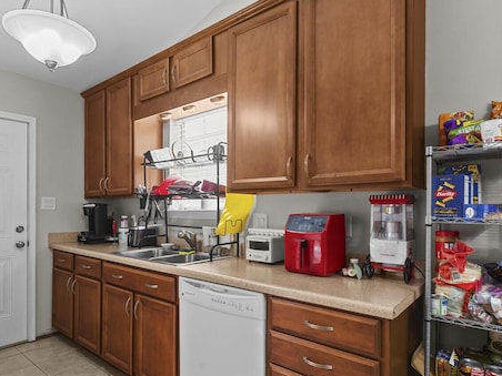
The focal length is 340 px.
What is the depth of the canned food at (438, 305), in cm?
137.9
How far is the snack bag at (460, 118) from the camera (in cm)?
151.4
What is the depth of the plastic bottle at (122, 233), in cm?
323.2
